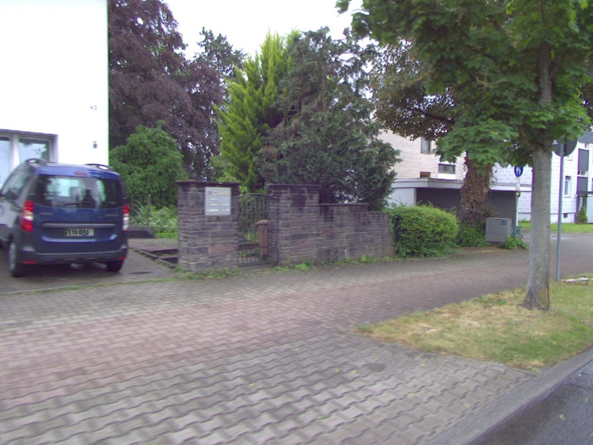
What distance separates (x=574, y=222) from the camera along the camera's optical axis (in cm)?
2993

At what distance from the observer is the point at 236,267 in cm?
815

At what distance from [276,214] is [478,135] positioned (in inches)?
187

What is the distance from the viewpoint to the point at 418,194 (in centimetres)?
2007

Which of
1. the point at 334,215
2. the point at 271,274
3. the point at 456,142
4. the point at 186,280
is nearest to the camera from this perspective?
the point at 456,142

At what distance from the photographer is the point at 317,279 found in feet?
25.7

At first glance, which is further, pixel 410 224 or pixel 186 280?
pixel 410 224

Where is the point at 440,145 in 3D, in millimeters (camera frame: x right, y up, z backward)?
(1986, 1021, -6028)

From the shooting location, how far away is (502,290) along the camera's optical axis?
292 inches

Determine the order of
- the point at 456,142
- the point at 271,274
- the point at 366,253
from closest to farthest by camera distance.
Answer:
the point at 456,142, the point at 271,274, the point at 366,253

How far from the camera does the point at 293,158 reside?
11.3m

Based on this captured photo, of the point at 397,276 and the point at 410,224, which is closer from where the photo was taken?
the point at 397,276

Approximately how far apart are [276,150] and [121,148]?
748cm

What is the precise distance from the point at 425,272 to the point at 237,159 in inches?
285

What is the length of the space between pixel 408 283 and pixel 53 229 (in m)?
5.92

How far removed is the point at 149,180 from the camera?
50.9 ft

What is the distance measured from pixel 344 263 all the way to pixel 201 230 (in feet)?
11.9

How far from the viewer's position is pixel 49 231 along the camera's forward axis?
6.35 metres

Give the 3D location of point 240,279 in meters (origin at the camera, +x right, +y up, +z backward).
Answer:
(-0.97, -0.94, -7.35)

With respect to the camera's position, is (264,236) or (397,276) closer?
(397,276)

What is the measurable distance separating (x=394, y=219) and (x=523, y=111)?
20.5ft

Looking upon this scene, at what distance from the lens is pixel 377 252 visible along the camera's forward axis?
11185 mm

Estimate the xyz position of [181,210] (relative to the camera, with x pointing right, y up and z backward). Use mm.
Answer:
(-2075, 210, -7731)
